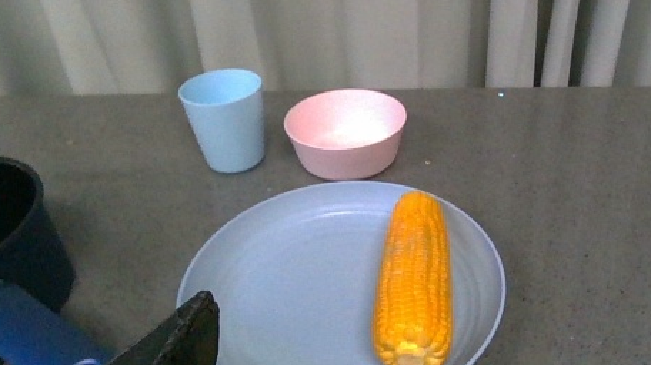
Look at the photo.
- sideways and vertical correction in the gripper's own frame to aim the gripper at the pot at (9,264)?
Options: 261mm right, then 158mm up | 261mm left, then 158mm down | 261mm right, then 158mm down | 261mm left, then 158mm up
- 261mm left, then 158mm down
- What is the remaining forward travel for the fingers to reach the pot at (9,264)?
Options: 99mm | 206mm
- 206mm
